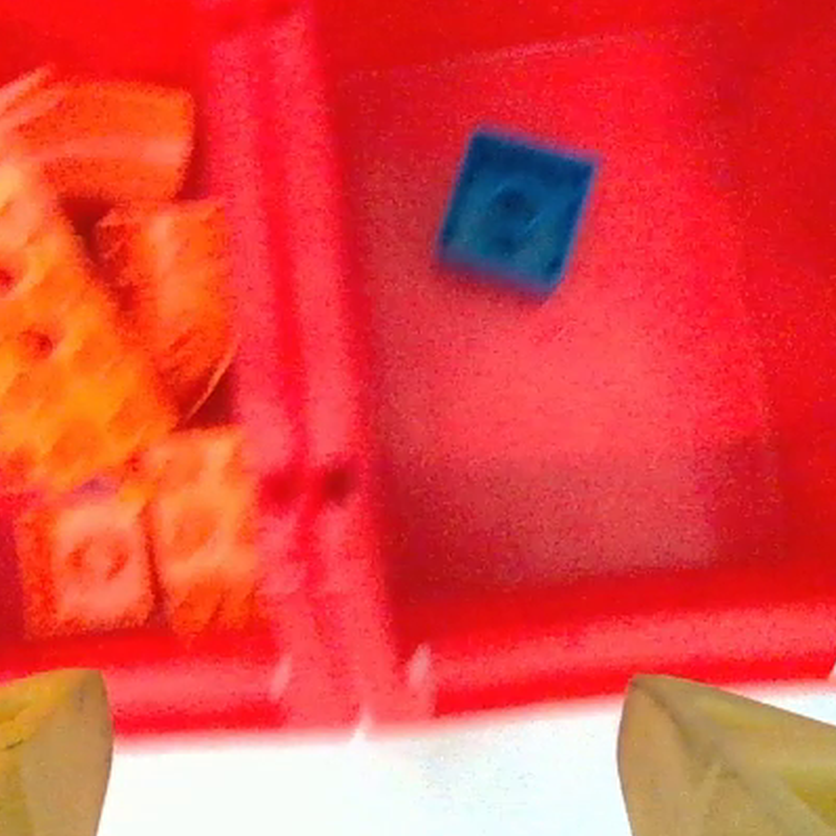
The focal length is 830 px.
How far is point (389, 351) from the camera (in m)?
0.22
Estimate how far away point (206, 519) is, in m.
0.19
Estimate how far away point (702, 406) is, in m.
0.21
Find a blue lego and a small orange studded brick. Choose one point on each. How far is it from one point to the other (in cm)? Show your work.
Blue lego: at (519, 196), depth ≈ 20.4 cm
Small orange studded brick: at (87, 574), depth ≈ 21.3 cm
Difference in the image plane ≈ 14.6 cm
Depth difference = 21.3 - 20.4 = 0.9 cm
Straight-line distance = √(difference in the image plane² + depth difference²) = √(14.6² + 0.9²) = 14.6 cm
